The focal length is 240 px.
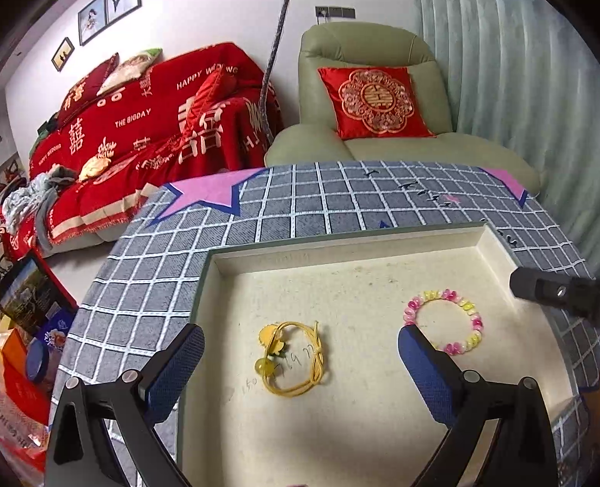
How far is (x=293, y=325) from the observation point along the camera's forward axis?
173 millimetres

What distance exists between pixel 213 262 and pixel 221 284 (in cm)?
2.2

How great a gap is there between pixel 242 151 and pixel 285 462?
0.785 meters

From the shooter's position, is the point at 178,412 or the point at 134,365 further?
the point at 134,365

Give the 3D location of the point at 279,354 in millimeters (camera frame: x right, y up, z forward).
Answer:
(-15, -79, 156)

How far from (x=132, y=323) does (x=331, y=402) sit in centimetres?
19.8

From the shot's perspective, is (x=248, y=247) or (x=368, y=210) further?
(x=368, y=210)

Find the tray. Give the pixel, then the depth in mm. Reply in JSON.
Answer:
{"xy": [206, 272], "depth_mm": 186}

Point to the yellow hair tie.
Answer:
[293, 357]

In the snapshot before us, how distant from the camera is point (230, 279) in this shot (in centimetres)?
21.2

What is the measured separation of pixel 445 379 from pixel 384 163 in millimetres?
389

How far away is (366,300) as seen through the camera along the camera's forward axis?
0.608 ft

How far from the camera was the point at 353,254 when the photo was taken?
0.212 meters

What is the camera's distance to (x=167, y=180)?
77.3 cm

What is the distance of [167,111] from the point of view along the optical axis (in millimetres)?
1086

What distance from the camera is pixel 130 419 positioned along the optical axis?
4.0 centimetres

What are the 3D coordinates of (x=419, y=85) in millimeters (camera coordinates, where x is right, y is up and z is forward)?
(554, 754, 833)

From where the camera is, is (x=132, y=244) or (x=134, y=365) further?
(x=132, y=244)

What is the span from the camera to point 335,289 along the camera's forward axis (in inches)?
7.71
